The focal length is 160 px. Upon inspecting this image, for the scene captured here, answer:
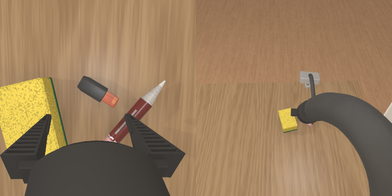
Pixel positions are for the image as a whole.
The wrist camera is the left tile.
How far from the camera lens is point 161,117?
185mm

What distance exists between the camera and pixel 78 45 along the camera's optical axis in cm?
17.7

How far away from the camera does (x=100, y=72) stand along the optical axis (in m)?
0.180

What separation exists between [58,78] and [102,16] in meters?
0.081

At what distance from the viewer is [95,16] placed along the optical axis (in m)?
0.172

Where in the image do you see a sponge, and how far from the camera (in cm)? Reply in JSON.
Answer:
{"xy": [29, 110], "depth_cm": 15.5}

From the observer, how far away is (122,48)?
0.578 ft

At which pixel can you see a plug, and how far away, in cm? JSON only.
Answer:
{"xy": [97, 91], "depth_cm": 17.1}

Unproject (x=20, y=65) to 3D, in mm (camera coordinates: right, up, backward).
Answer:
(-92, 38, -182)

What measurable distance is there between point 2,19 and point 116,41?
13.3 centimetres

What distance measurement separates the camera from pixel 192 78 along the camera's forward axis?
0.179m

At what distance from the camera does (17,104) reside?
15.5 cm

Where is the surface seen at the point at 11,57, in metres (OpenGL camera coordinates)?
(-0.102, 0.047, -0.181)

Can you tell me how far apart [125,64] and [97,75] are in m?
0.032

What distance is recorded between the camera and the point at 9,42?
178 millimetres

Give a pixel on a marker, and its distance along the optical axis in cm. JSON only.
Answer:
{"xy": [135, 112], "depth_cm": 17.1}
